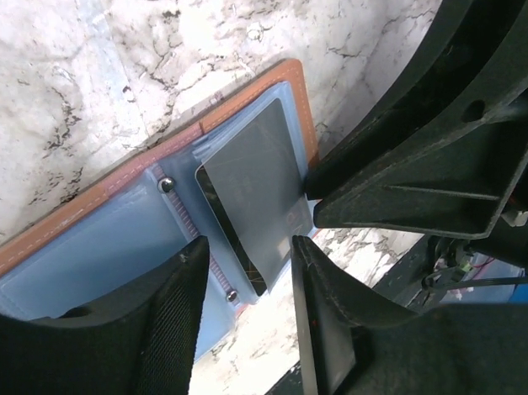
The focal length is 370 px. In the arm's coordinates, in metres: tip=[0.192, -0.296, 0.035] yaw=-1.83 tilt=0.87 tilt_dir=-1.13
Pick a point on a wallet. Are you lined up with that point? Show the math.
Wallet: at (210, 185)
Going straight down, the gripper lands at: (221, 227)
Error right in the picture ≈ -0.005 m
Error up in the picture ≈ 0.022 m
Picture right, in the arm's axes = (cos(yaw), sin(yaw)) = (cos(-1.83), sin(-1.83)) = (-0.256, -0.967)
Picture up, in the arm's axes = (-sin(yaw), cos(yaw)) = (0.967, -0.256)
Move = error right × picture right + error up × picture up = -0.005 × (-0.256, -0.967) + 0.022 × (0.967, -0.256) = (0.023, -0.001) m
Goal = tip + move = (0.192, -0.296) + (0.023, -0.001) = (0.215, -0.297) m
Length of the move = √(0.023² + (-0.001)²) = 0.023 m
Lined up (within 0.02 m)? 0.023 ≥ 0.02, so no
